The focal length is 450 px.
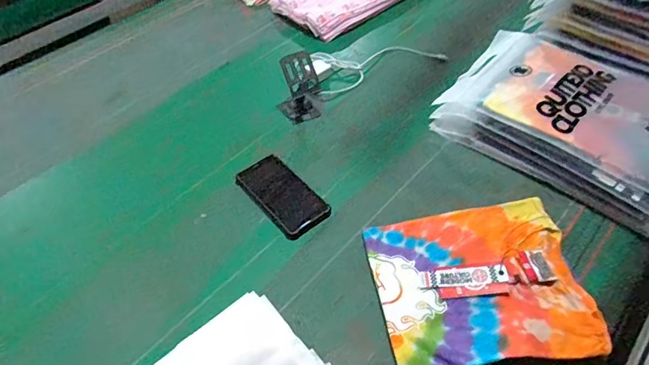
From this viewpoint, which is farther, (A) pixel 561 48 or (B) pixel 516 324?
(A) pixel 561 48

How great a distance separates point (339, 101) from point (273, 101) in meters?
0.134

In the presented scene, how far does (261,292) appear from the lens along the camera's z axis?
0.628 m

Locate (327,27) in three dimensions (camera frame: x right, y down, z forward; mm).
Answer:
(8, -347, 1006)

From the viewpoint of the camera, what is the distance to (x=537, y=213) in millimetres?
654

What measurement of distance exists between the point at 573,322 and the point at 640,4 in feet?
1.729

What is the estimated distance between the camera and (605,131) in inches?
26.06

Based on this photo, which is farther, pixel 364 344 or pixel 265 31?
pixel 265 31

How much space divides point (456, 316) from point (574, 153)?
0.971 ft

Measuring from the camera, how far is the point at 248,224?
69.6 cm

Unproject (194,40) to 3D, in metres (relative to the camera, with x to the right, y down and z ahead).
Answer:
(-0.318, -0.345, 1.096)

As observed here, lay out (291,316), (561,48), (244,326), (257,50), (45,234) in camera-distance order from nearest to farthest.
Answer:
(244,326) < (291,316) < (45,234) < (561,48) < (257,50)

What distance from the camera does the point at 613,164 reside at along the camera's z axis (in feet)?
2.050

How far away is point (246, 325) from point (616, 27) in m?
0.757

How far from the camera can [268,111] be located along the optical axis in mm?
875

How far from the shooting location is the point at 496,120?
28.08 inches

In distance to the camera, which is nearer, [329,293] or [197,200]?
[329,293]

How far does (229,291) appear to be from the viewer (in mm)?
637

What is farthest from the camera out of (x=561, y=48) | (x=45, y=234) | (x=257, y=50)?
(x=257, y=50)

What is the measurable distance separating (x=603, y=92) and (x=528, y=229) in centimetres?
26.7

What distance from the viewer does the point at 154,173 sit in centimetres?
78.9

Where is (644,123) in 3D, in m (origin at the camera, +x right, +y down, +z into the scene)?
(0.472, -0.088, 0.665)

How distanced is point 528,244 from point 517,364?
17.0cm
